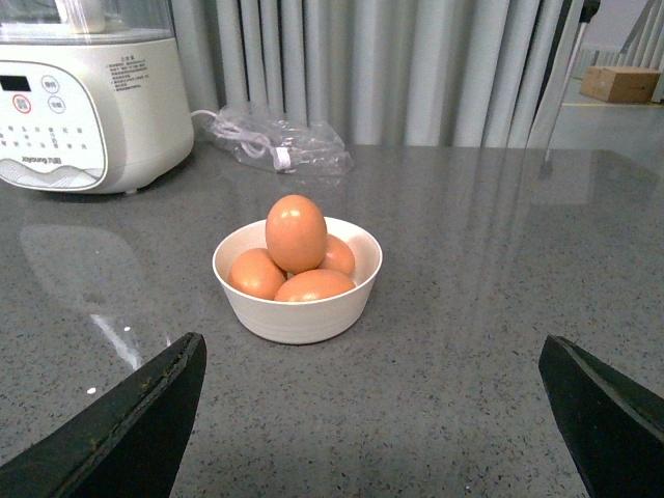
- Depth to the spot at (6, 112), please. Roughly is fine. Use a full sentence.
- From the lens, the spot at (6, 112) is about 0.42 metres away.
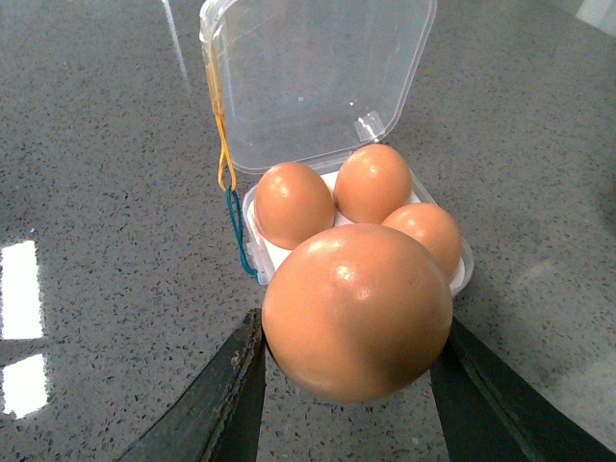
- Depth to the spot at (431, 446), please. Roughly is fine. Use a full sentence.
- From the lens, the spot at (431, 446) is about 0.17 metres away.
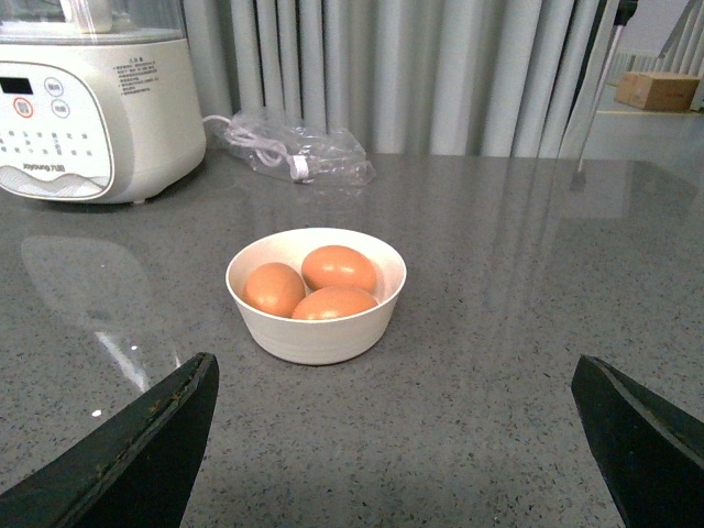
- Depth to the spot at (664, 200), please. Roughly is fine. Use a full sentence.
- From the lens, the spot at (664, 200) is about 0.54 metres away.
